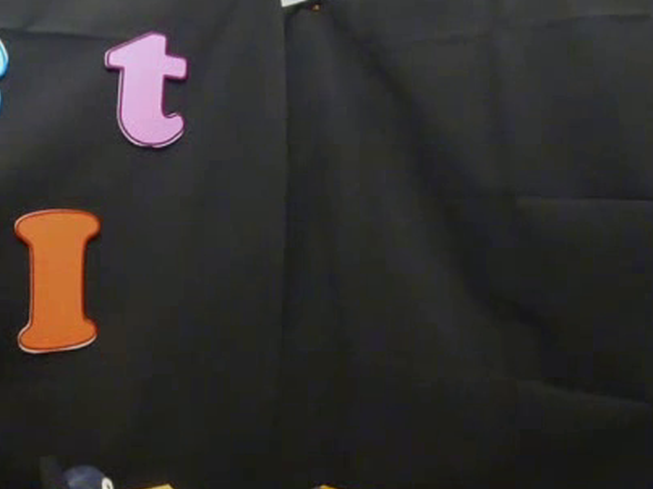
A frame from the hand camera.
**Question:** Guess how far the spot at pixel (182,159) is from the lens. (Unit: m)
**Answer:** 1.049 metres

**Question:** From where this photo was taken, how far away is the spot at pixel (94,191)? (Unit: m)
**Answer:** 0.916 metres

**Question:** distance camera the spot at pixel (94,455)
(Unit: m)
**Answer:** 0.932 metres

